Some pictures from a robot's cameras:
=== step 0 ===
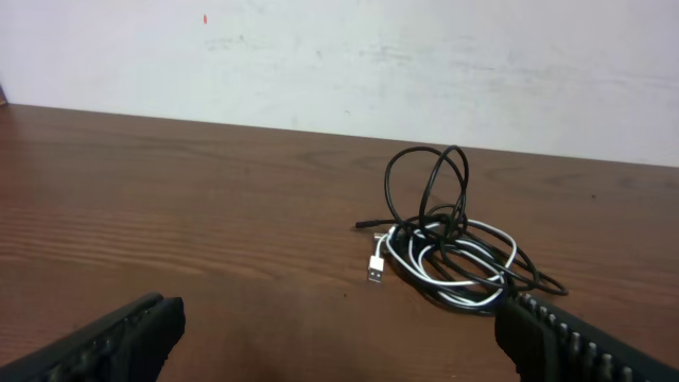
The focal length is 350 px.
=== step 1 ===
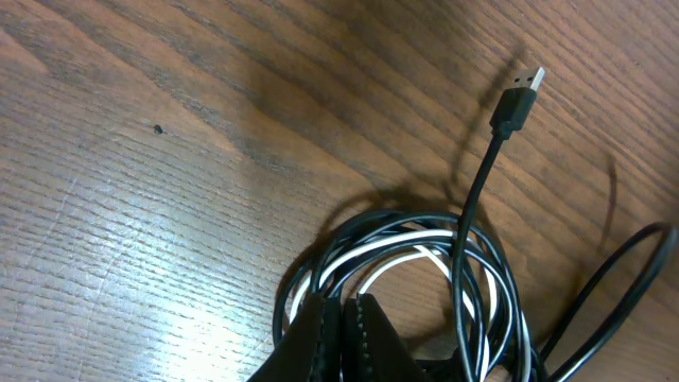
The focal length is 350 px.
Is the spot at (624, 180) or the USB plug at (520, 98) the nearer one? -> The USB plug at (520, 98).
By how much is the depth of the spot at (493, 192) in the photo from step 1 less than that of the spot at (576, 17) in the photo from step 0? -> 12.5 inches.
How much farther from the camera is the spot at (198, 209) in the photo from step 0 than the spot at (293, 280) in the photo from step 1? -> 9.0 inches.
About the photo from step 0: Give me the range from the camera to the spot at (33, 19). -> 20.0 inches.
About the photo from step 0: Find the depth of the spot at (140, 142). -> 20.1 inches.
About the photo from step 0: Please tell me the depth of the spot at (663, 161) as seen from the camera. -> 24.8 inches.
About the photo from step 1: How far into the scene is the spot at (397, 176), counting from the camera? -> 6.6 inches.
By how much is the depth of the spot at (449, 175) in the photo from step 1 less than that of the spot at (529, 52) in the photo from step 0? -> 13.9 inches.
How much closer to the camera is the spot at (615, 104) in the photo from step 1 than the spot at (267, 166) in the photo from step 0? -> 11.8 inches.
